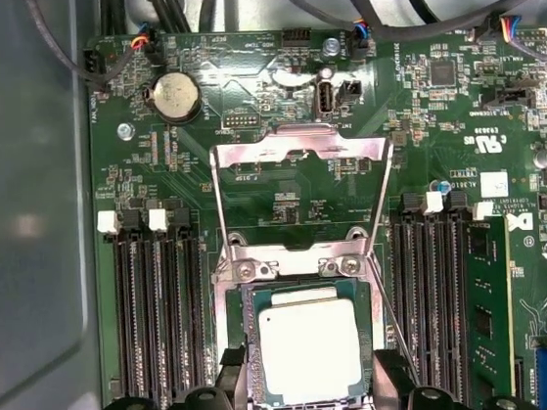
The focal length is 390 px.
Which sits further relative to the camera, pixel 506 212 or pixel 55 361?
pixel 506 212

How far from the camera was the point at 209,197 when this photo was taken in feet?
0.574

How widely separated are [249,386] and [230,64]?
144mm

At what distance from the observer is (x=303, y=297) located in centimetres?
16.8

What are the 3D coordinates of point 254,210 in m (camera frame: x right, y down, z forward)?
(-0.008, 0.003, 0.175)

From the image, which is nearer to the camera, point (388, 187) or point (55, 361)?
point (55, 361)

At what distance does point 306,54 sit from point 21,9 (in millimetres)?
110

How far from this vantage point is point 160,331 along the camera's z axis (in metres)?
0.171

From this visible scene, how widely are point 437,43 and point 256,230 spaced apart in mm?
120

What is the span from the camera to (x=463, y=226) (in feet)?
0.552

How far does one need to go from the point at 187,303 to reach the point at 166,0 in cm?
14.2

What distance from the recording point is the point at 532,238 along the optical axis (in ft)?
0.576

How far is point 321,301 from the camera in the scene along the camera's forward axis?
16.5 centimetres

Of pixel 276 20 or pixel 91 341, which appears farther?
pixel 276 20

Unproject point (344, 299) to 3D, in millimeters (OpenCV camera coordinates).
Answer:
(30, 40, 162)

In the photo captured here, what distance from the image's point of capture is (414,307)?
0.172m

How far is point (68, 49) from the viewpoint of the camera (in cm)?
16.3

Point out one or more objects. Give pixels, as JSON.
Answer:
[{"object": "cpu cover", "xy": [301, 151]}]
